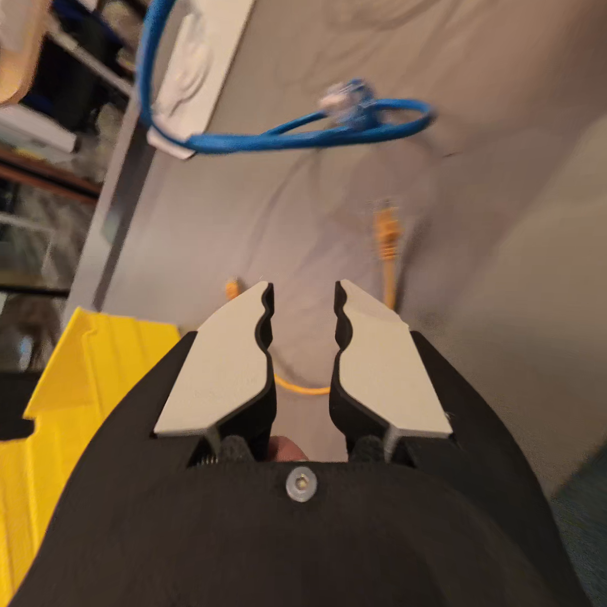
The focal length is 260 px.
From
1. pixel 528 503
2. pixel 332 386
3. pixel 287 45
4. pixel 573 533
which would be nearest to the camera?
pixel 528 503

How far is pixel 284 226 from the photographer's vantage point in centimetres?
25.3

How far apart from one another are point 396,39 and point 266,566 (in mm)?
309

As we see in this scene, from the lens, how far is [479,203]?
0.16m

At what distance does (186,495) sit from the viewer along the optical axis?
4.7 centimetres

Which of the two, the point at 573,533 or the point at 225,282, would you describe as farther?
the point at 225,282

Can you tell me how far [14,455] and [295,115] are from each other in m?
0.71

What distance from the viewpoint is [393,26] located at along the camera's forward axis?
0.680 feet

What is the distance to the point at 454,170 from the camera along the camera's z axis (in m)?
0.17

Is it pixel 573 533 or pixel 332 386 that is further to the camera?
pixel 573 533

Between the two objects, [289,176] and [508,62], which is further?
[289,176]

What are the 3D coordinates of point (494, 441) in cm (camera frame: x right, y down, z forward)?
(4.4, 3.2, 5.9)

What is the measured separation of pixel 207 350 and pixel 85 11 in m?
2.23

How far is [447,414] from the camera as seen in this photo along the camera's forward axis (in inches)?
2.56

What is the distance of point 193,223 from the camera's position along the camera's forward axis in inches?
13.43

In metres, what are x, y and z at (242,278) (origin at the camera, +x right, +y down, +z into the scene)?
(-0.067, -0.027, 0.281)

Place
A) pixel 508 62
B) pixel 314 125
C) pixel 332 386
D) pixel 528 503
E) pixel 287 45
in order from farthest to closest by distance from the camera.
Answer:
pixel 287 45
pixel 314 125
pixel 508 62
pixel 332 386
pixel 528 503

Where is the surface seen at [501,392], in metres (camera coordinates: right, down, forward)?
(0.114, 0.052, 0.149)

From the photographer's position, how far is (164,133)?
13.8 centimetres

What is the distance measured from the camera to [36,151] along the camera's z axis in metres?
2.98

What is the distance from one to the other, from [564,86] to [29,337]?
4.43 m

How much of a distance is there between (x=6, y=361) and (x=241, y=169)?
569.0cm

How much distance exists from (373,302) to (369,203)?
0.420 feet
